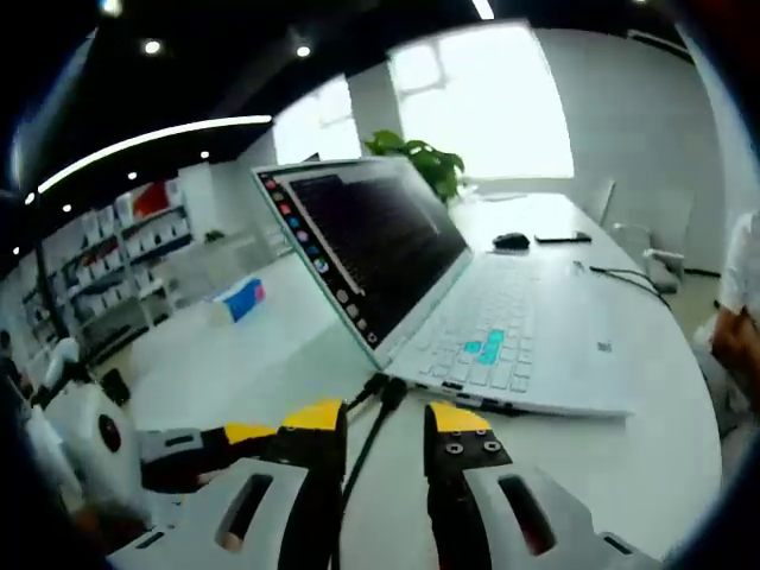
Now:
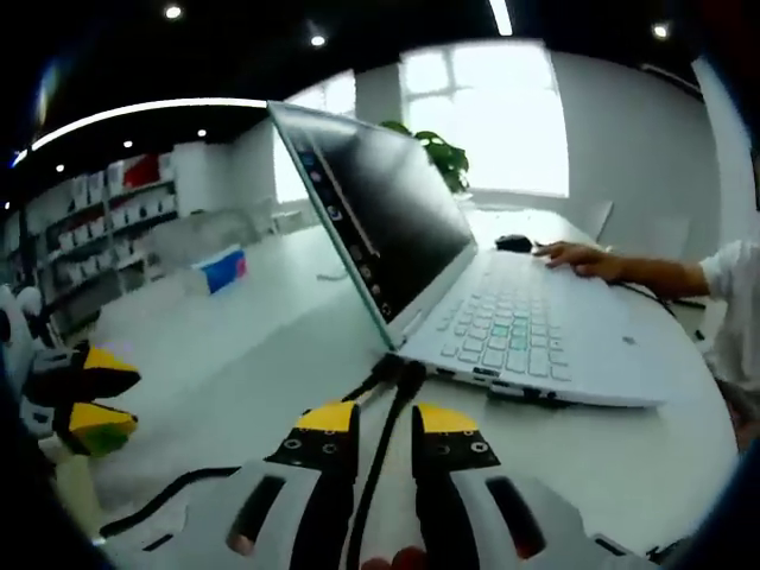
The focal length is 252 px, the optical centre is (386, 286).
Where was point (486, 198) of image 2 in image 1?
[491, 188]
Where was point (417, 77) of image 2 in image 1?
[407, 74]
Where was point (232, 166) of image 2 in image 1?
[239, 182]
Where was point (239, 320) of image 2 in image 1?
[260, 345]
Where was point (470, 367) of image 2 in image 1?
[441, 382]
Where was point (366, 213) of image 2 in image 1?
[350, 256]
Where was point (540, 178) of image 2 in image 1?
[542, 162]
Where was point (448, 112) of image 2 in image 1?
[442, 104]
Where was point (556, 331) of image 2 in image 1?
[528, 343]
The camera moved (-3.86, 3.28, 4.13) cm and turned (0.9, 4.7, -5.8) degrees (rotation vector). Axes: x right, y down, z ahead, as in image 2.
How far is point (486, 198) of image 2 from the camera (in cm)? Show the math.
Same point in image 1: (491, 188)
Lens distortion: too large to triangulate
Depth: about 235.4 cm
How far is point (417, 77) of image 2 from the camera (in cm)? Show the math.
Same point in image 1: (407, 74)
Lens distortion: too large to triangulate
Depth: about 214.1 cm
